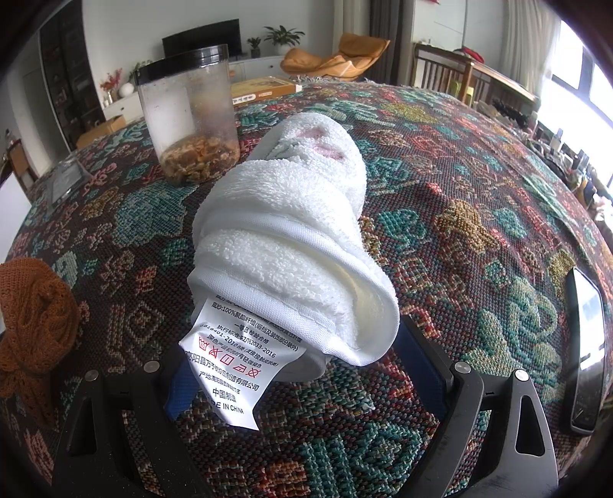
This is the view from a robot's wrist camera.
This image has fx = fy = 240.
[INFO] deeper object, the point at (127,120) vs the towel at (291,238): the point at (127,120)
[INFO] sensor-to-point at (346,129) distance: 253 millimetres
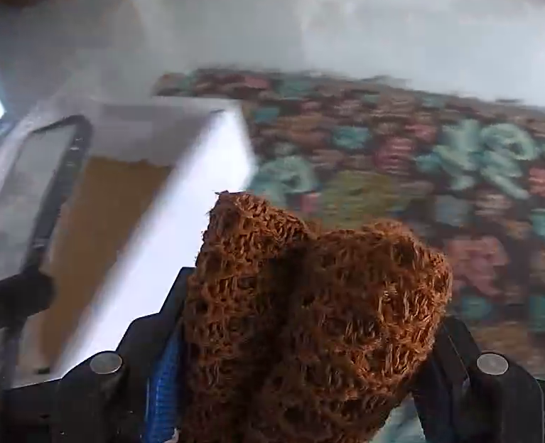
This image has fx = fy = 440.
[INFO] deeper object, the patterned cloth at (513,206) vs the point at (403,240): the patterned cloth at (513,206)
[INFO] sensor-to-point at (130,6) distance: 2559 millimetres
